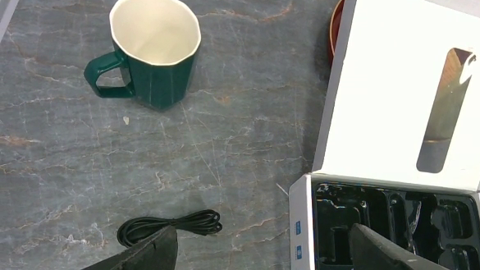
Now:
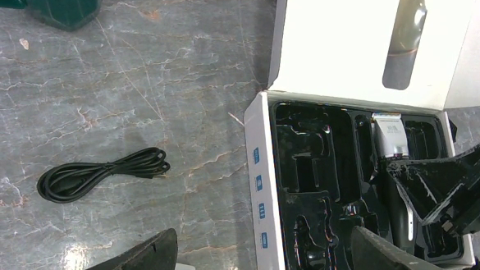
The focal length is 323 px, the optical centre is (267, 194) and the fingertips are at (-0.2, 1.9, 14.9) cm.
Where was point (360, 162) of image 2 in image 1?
[394, 237]
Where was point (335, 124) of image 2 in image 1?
[371, 200]
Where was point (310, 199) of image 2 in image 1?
out of view
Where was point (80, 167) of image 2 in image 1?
[151, 220]
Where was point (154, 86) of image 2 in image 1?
[217, 157]
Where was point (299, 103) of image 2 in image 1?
[338, 184]
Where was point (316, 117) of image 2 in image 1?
[354, 194]
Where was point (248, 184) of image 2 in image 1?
[288, 250]
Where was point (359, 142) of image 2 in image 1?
[394, 218]
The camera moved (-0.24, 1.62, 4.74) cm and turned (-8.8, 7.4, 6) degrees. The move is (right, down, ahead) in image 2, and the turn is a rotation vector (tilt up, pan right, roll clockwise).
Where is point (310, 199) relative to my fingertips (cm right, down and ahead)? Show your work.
In image 1: out of view, so can't triangulate
Estimated depth ≈ 32.8 cm
Right of the camera = (x - centre x) × depth / focal length = (310 - 267) × 32.8 / 323 = 4.4 cm
Down from the camera = (y - centre y) × depth / focal length = (199 - 194) × 32.8 / 323 = 0.5 cm
Offset = (right, down, depth) - fingertips = (4.4, 0.5, 32.8) - (-0.2, 1.9, 14.9) = (4.6, -1.4, 17.9) cm
Would closing now pinch that exact spot? no
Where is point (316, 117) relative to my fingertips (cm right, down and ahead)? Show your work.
In image 1: (354, 194)
Lens distortion: small
Without the rotation = (354, 194) rotated by (8.8, -7.4, -6) degrees = (308, 138)
Disparity in y = 138 - 117 = 21 px
Pixels from centre = 138 - 194 = -56 px
Depth = (focal length × move down - pixels from centre × move ahead) / disparity = (323 × 1.62 - (-56) × 4.74) / 21 = (523.26 - (-265.44)) / 21 = 788.7 / 21 = 37.6 cm
Right of the camera = (x - centre x) × depth / focal length = (316 - 267) × 37.6 / 323 = 5.7 cm
Down from the camera = (y - centre y) × depth / focal length = (117 - 194) × 37.6 / 323 = -9.0 cm
Offset = (right, down, depth) - fingertips = (5.7, -9.0, 37.6) - (-0.2, 1.9, 14.9) = (5.9, -10.9, 22.7) cm
Would closing now pinch that exact spot? no
